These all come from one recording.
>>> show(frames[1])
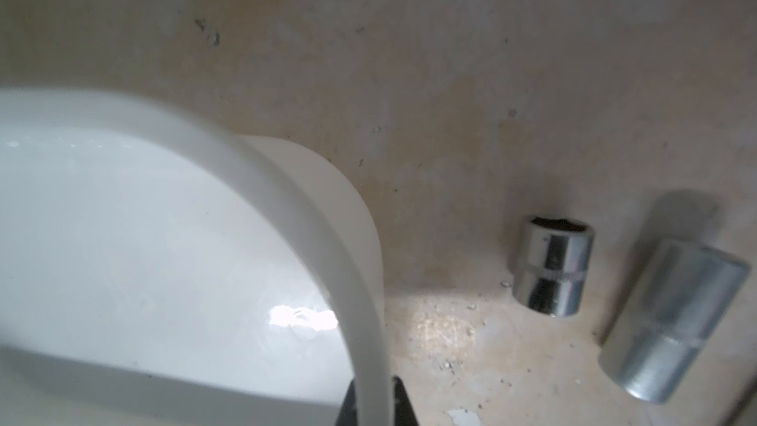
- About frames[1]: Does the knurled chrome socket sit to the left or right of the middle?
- right
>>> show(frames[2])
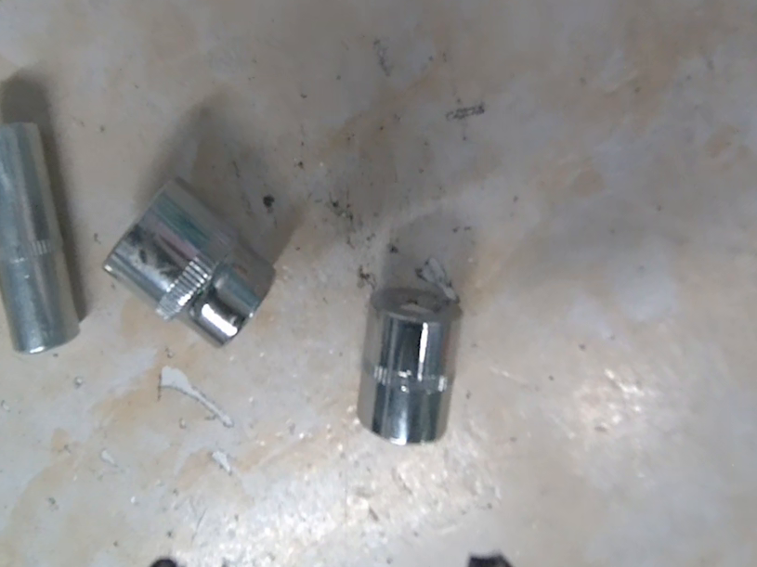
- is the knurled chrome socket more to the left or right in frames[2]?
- left
